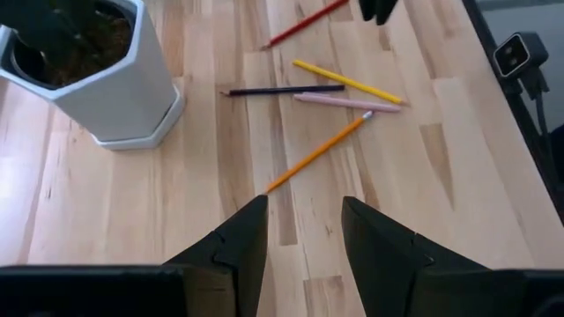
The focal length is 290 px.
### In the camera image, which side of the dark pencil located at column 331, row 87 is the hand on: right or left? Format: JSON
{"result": "left"}

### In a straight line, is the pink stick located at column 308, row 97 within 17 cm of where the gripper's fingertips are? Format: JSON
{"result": false}

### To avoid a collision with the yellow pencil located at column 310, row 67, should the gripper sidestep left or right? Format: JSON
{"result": "left"}

